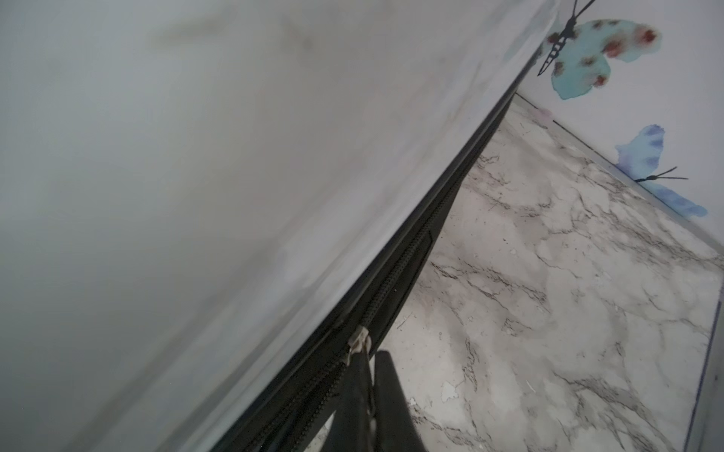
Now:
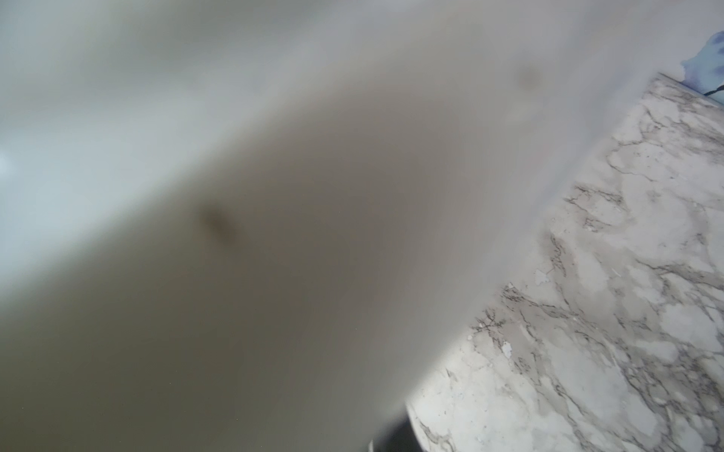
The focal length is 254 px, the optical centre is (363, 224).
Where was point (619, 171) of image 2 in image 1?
[545, 264]
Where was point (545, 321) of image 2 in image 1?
[447, 449]
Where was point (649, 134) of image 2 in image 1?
[579, 223]
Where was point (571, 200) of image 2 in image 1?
[492, 295]
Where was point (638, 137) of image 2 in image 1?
[568, 225]
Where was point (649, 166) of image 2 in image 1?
[576, 260]
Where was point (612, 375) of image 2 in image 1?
out of view
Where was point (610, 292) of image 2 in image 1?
[522, 411]
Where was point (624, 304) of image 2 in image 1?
[535, 428]
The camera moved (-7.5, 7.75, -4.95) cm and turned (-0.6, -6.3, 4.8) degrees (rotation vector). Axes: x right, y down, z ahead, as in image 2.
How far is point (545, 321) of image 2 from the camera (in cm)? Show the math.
In image 1: (447, 449)
Lens distortion: small, but non-square pixels can throw off triangulation
Depth by eye ≈ 25.6 cm
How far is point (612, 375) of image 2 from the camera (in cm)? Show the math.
In image 1: out of view, so can't triangulate
Depth by eye ≈ 24.3 cm
